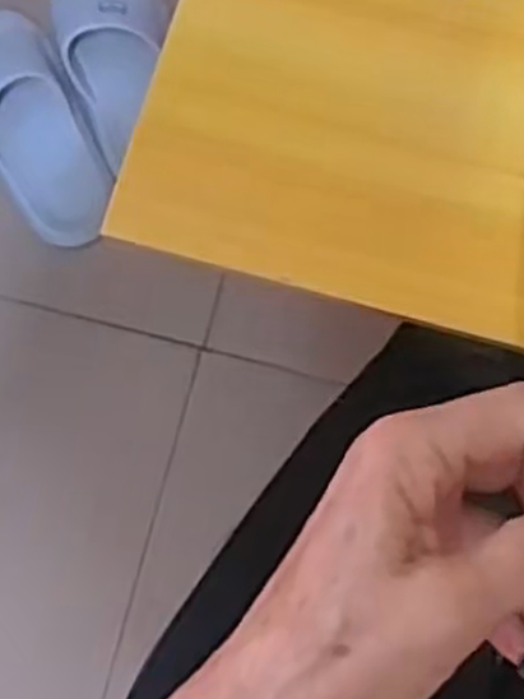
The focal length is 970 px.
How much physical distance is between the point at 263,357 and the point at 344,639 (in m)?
0.609

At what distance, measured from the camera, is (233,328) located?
85.1 cm

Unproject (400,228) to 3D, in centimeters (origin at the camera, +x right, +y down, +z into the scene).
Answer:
(4.9, -4.2, 33.5)

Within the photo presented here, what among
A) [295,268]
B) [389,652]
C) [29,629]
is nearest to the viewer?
[389,652]

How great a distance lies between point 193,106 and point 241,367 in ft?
1.723

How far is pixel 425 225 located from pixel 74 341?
22.53 inches

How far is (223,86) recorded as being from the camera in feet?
1.109

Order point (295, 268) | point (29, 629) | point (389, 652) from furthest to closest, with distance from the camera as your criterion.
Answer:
point (29, 629), point (295, 268), point (389, 652)

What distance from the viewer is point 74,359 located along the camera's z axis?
86.2cm

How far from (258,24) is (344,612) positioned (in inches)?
7.95

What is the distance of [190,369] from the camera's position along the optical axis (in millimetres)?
849

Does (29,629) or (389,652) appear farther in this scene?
(29,629)

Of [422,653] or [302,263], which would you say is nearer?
[422,653]

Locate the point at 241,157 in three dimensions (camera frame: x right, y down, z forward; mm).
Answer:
(-7, -67, 336)

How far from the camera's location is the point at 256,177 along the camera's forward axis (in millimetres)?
336

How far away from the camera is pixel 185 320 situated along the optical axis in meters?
0.850

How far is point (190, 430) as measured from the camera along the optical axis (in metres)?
0.848

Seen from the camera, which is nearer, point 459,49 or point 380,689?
point 380,689

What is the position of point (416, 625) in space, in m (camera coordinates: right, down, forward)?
(0.038, 0.066, 0.245)

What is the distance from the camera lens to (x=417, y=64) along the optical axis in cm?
33.7

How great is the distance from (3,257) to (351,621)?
67.8 centimetres

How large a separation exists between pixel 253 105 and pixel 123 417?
54.7cm

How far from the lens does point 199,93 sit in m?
0.338
